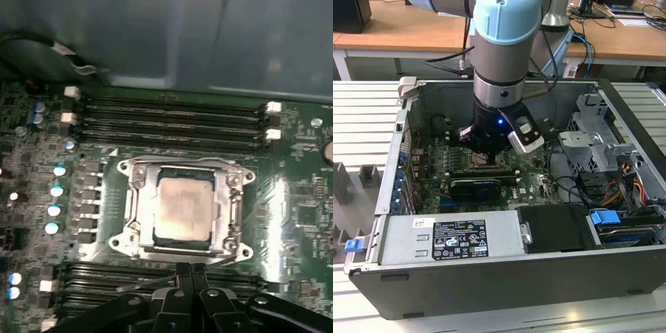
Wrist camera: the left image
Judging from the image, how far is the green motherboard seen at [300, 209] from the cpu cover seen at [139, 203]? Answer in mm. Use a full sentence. The distance from the green motherboard seen at [300, 209] to the cpu cover seen at [139, 203] is 119 millimeters.
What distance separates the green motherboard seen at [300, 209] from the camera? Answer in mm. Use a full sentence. Seen from the camera, the green motherboard seen at [300, 209] lies at a depth of 201 millimeters.
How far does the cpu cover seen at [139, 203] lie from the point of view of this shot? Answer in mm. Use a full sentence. The distance from the camera to the cpu cover seen at [139, 203] comes out to 198 millimeters.
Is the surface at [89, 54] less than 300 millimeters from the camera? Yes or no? Yes
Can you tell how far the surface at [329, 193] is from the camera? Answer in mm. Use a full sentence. The camera is separated from the surface at [329, 193] by 203 millimeters.
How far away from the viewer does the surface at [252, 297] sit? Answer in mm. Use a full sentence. The distance from the camera to the surface at [252, 297] comes out to 111 millimeters.
